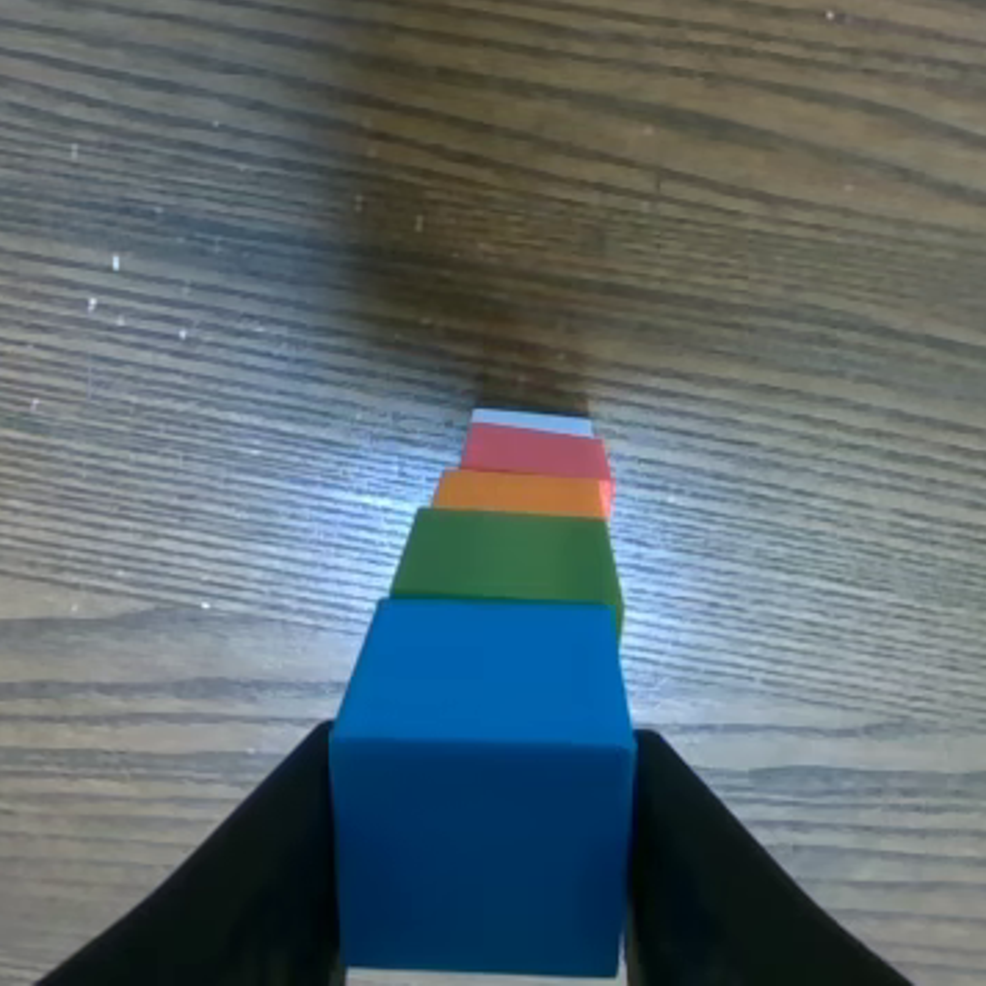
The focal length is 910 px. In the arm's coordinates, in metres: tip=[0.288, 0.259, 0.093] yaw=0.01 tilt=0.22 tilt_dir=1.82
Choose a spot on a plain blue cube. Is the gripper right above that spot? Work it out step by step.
Plain blue cube: at (484, 780)
Where the gripper would land: (482, 775)
Offset right in the image ≈ 0.002 m
Offset up in the image ≈ 0.013 m
Image right, in the arm's axes = (cos(yaw), sin(yaw)) = (cos(0.01), sin(0.01)) = (1.000, 0.010)
Image up, in the arm's axes = (-sin(yaw), cos(yaw)) = (-0.010, 1.000)
Move = offset right · image right + offset up · image up = 0.002 · (1.000, 0.010) + 0.013 · (-0.010, 1.000) = (0.002, 0.013) m
Target = tip + move = (0.288, 0.259) + (0.002, 0.013) = (0.290, 0.272) m
Distance to move = √(0.002² + 0.013²) = 0.013 m
Lined up (within 0.02 m)? 0.013 < 0.02, so yes
